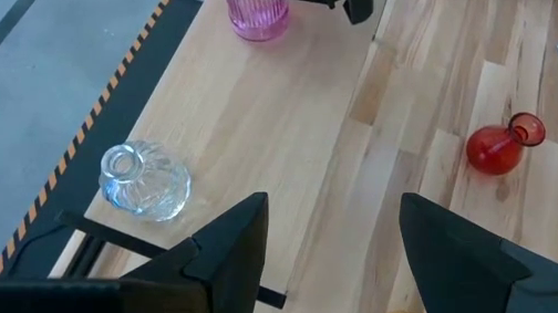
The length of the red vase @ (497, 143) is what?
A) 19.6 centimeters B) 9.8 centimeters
B
